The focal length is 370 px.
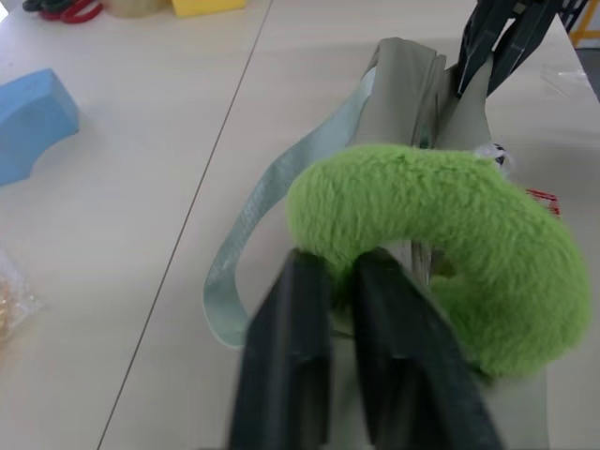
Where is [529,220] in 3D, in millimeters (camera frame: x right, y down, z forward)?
(45, -1, 73)

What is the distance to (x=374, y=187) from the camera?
7.7 centimetres

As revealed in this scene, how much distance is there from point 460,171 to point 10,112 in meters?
0.414

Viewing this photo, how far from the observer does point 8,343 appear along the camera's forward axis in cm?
26.2

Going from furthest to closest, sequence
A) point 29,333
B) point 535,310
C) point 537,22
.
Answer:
point 29,333
point 537,22
point 535,310

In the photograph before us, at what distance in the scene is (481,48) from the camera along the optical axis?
0.190 meters

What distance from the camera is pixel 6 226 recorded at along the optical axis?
324 mm

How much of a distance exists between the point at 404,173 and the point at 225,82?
400 millimetres

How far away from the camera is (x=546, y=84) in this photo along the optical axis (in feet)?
1.311

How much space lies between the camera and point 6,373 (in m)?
0.251

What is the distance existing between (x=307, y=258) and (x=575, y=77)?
0.478 metres

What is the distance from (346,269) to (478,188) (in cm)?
3.2

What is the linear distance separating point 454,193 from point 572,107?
406 mm

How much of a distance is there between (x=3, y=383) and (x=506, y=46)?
1.219ft

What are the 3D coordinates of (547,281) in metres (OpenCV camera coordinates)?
(0.049, 0.011, 0.073)

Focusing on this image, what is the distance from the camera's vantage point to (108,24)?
1.744 ft

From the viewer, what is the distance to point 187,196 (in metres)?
0.330

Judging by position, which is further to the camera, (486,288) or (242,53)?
(242,53)

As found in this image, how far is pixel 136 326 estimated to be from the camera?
0.264 metres

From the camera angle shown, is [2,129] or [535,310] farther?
[2,129]

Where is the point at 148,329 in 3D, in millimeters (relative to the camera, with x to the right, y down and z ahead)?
(-108, 73, 262)

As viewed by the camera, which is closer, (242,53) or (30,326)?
(30,326)

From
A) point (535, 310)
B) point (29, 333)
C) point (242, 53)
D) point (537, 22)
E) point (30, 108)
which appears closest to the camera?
point (535, 310)
